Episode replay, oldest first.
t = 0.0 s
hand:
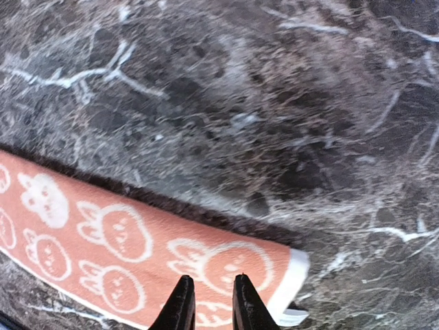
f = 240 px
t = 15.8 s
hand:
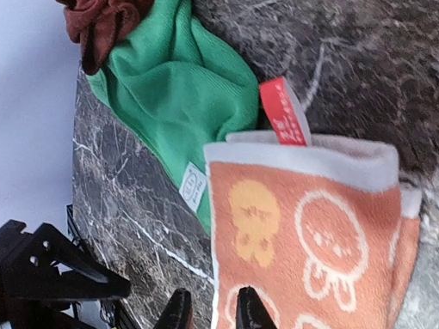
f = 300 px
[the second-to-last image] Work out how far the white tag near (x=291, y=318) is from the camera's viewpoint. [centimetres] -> 15.9 centimetres
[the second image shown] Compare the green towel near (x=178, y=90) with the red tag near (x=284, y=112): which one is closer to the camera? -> the red tag
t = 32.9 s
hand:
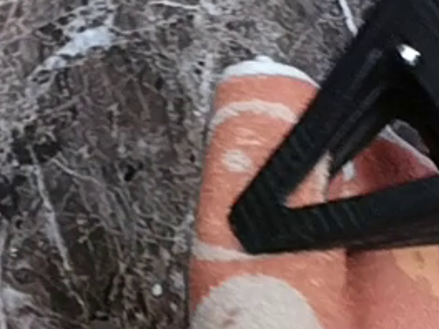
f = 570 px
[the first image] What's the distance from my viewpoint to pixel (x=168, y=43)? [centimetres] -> 14.1 centimetres
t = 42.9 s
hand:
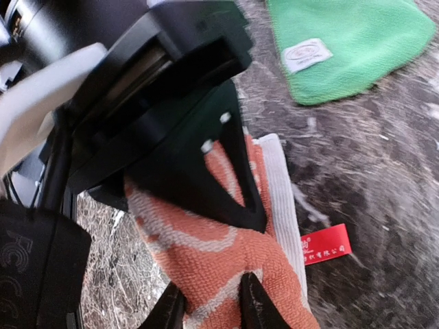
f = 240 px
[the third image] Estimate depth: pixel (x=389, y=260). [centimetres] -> 18.2 centimetres
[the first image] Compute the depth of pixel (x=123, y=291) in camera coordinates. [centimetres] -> 16.6 centimetres
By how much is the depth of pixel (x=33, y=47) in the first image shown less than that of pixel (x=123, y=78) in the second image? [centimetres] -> 7.6 centimetres
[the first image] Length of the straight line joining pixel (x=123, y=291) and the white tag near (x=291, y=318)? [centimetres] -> 14.1 centimetres
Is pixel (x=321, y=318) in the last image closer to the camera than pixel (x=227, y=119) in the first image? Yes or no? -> yes
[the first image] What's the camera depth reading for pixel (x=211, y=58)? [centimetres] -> 14.0 centimetres
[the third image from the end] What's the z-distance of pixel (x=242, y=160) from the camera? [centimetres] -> 17.5 centimetres
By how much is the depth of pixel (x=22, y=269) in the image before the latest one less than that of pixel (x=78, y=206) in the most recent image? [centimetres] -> 10.6 centimetres
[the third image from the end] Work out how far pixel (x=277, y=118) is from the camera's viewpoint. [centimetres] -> 14.2 centimetres
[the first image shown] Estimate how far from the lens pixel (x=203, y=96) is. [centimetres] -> 14.4 centimetres
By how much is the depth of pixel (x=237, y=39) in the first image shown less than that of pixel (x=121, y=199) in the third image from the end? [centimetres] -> 23.9 centimetres
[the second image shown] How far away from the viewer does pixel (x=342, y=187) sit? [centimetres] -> 12.6 centimetres
